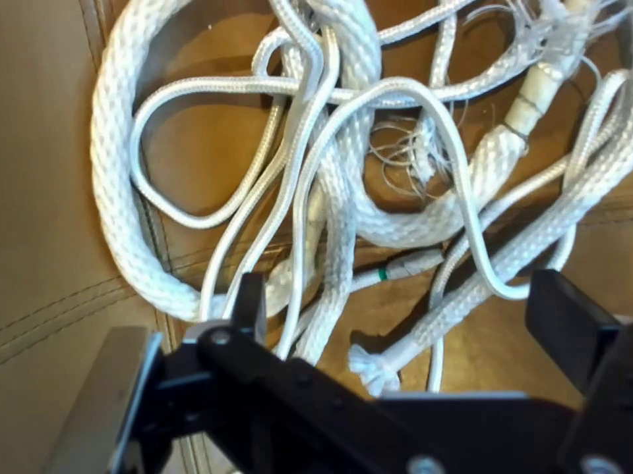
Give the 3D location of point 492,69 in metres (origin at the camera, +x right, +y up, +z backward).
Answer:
(0.080, 0.076, -0.221)

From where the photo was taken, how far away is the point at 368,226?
251 mm

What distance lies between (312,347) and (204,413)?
153 millimetres

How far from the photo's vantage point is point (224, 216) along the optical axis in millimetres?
246

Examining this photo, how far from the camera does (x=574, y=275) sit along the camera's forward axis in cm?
24.6

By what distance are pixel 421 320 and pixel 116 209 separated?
0.164 meters

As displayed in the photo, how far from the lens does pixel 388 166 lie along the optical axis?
246 millimetres

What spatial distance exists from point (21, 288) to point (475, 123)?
216mm

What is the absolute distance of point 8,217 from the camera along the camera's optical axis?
0.195 metres

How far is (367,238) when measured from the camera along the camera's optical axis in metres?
0.254

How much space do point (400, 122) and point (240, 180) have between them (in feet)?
0.283

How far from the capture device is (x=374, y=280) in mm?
260

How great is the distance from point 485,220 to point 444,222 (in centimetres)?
2.1

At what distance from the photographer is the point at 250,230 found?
255 mm

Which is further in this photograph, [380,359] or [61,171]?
[380,359]

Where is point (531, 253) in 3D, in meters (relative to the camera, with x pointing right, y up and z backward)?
(0.106, -0.008, -0.239)

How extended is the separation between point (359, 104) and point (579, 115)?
104 mm

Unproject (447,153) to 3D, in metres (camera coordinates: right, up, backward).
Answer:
(0.059, 0.038, -0.218)

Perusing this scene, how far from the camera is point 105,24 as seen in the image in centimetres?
21.0
